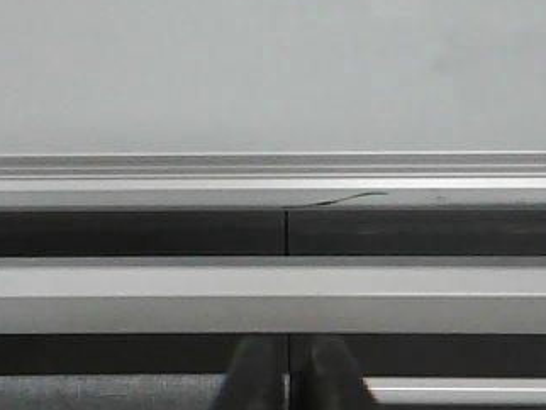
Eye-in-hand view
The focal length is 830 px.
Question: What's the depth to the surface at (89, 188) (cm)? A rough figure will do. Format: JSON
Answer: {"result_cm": 25}

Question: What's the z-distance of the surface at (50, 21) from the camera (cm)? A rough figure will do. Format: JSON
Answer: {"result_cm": 22}

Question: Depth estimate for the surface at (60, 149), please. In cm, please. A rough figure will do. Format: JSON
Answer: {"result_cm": 25}

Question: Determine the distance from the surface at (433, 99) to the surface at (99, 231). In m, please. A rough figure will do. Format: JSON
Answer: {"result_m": 0.11}

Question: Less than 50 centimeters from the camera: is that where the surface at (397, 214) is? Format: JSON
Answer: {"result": true}

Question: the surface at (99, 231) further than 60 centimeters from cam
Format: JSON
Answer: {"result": false}

